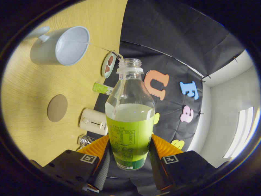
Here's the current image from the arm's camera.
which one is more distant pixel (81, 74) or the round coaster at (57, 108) Pixel (81, 74).
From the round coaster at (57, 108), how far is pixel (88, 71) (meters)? 0.302 m.
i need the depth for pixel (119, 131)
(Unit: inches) 3.6 in.
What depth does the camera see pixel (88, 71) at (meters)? 0.451 m.
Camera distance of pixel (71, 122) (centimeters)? 40.0 cm.
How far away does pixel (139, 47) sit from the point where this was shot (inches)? 33.6 in.
